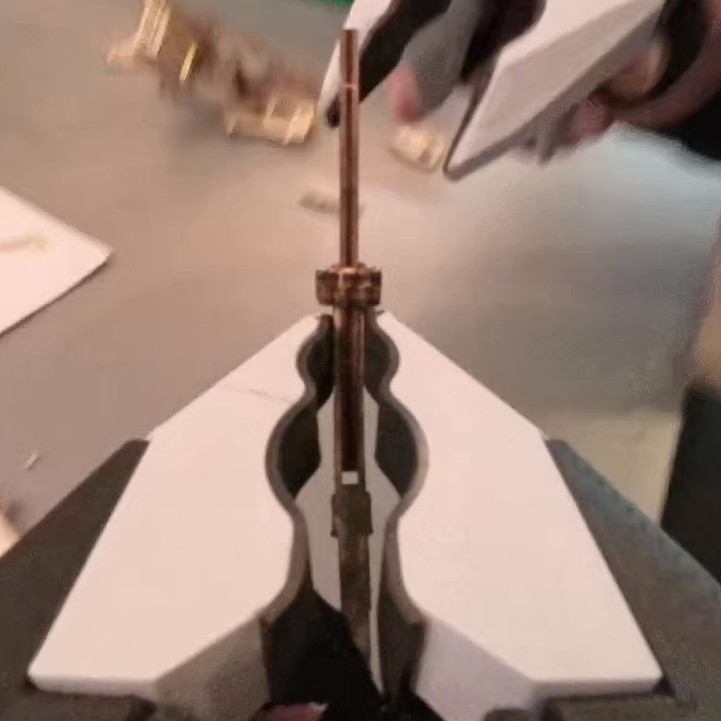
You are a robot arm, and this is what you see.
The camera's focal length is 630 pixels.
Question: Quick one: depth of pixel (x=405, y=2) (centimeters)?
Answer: 17 cm

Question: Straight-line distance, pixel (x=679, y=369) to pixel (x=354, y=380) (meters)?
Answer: 0.22 m

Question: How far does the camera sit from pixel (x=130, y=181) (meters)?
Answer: 0.32 m

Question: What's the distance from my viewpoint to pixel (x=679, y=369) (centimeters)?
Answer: 30 cm

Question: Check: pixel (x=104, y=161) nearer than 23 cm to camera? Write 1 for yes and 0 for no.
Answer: 0

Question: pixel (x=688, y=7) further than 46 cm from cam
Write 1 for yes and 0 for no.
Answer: 0

